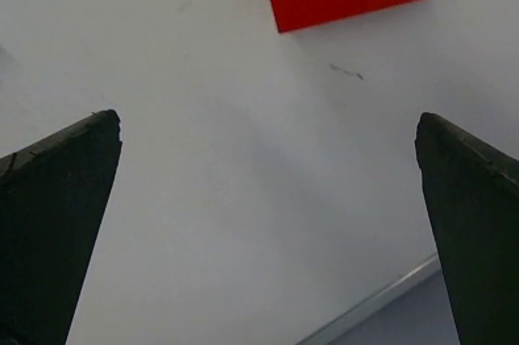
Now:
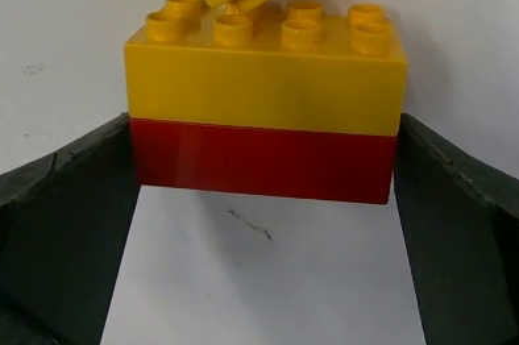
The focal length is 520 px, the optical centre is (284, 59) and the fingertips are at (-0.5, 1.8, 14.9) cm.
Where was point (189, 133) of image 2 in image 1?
out of view
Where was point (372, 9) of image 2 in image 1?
out of view
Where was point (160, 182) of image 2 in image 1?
[293, 26]
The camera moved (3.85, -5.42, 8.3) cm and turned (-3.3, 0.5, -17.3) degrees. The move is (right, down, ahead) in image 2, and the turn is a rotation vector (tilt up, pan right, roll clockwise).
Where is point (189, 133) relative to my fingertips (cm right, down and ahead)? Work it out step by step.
Match in image 1: out of view, so can't triangulate
Depth by eye ≈ 12.4 cm
Right of the camera = (x - centre x) · depth / focal length = (189 - 284) · 12.4 / 520 = -2.3 cm
Down from the camera = (y - centre y) · depth / focal length = (133 - 59) · 12.4 / 520 = 1.8 cm
From the fingertips = (right, down, depth) - fingertips = (-2.3, 1.8, 12.4) - (-0.5, 1.8, 14.9) = (-1.8, 0.0, -2.5) cm
Between the fingers? no
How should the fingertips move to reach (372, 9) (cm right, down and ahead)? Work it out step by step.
Match in image 1: out of view, so can't triangulate
Depth by eye ≈ 13.3 cm
Right of the camera = (x - centre x) · depth / focal length = (372 - 284) · 13.3 / 520 = 2.3 cm
Down from the camera = (y - centre y) · depth / focal length = (9 - 59) · 13.3 / 520 = -1.3 cm
From the fingertips = (right, down, depth) - fingertips = (2.3, -1.3, 13.3) - (-0.5, 1.8, 14.9) = (2.8, -3.1, -1.6) cm
Between the fingers? no
